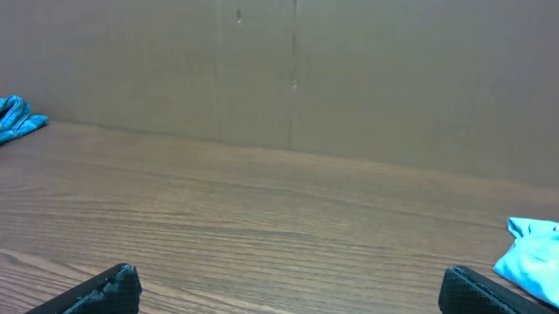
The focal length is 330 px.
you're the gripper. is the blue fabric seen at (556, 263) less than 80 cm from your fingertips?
yes
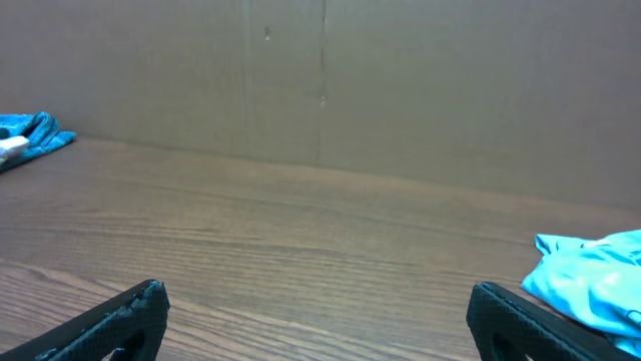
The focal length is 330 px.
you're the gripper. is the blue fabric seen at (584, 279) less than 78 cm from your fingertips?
yes
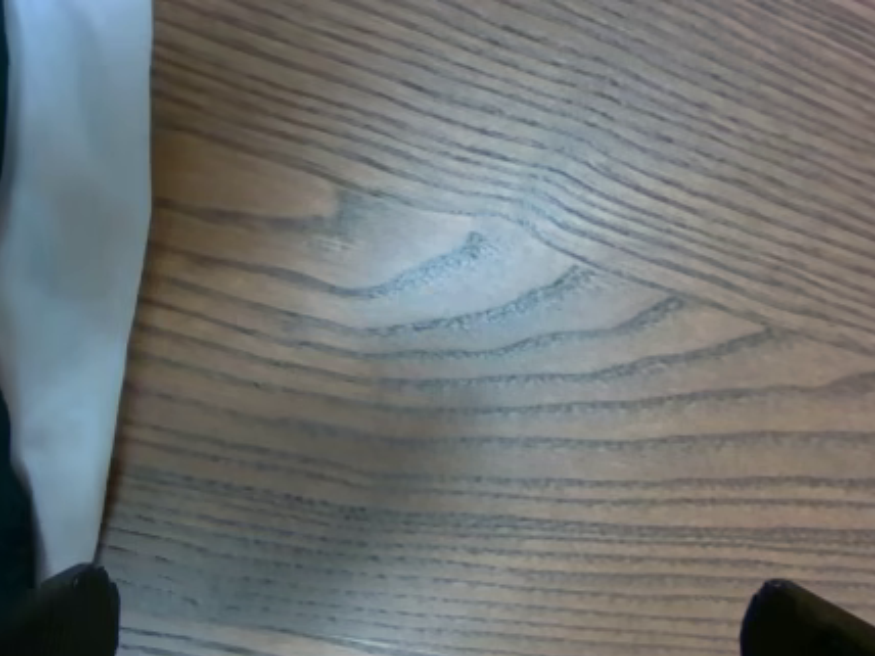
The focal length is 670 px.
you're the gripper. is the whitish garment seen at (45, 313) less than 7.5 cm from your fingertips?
no
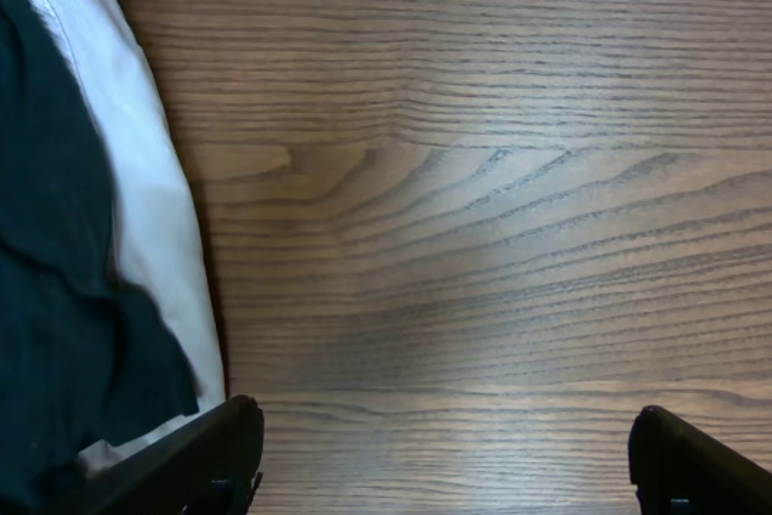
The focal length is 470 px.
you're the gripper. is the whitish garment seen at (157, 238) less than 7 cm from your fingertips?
no
